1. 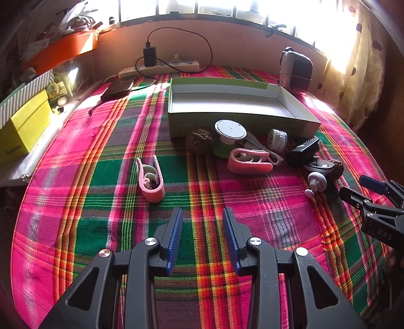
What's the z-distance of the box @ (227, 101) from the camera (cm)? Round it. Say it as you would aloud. twenty-seven centimetres
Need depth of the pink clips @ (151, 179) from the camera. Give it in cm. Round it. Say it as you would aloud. fourteen centimetres
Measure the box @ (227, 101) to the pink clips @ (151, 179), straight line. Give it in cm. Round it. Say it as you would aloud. twenty-one centimetres
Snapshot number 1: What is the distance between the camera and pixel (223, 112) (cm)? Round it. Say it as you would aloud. seventeen centimetres
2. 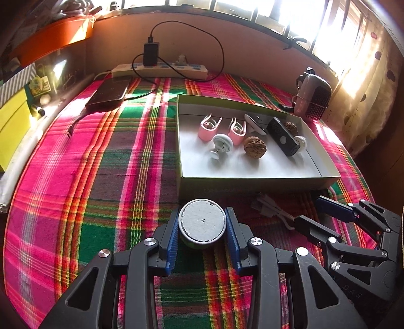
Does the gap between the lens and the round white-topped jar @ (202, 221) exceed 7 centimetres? yes
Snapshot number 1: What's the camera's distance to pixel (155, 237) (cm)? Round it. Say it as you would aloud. eight centimetres
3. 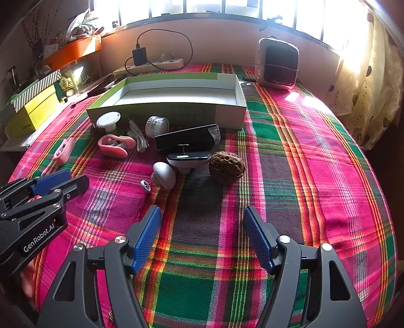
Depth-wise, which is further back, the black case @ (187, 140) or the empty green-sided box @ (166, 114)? the empty green-sided box
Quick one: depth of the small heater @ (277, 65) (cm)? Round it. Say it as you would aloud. twenty-seven centimetres
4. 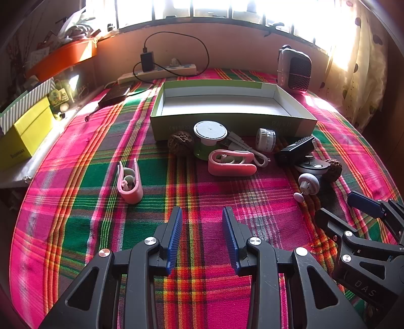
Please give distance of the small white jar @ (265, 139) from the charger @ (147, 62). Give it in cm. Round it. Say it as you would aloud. forty-five centimetres
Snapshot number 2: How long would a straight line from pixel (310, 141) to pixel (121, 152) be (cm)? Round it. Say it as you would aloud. thirty-one centimetres
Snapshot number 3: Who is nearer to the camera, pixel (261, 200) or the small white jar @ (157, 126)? pixel (261, 200)
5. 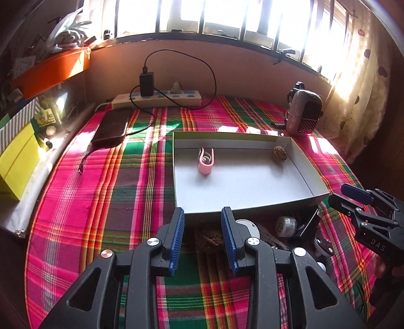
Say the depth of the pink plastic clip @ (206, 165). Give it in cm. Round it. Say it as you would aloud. twenty-two centimetres
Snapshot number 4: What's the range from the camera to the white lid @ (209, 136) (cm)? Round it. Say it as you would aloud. fifteen centimetres
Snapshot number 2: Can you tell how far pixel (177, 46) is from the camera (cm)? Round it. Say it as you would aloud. thirty-six centimetres
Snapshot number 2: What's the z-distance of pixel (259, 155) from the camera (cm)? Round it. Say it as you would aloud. nineteen centimetres
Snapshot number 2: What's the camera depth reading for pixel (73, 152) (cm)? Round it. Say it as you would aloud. fifteen centimetres
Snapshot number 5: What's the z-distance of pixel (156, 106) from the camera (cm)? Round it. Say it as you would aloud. thirty-nine centimetres
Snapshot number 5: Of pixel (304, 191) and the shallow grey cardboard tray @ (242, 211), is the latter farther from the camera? no
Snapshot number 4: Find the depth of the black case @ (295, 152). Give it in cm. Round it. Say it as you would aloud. fifteen centimetres
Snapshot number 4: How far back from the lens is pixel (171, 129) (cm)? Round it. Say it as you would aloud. eighteen centimetres
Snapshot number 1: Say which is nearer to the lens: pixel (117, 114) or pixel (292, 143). pixel (292, 143)
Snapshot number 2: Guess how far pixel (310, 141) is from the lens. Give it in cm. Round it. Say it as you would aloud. twenty-three centimetres
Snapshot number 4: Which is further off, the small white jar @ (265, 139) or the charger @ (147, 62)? the charger
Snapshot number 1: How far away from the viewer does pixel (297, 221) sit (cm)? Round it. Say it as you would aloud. thirteen centimetres
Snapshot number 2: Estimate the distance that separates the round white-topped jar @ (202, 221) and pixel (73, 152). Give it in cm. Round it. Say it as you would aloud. nineteen centimetres
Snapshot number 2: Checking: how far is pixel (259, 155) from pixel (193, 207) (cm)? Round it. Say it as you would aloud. twelve centimetres
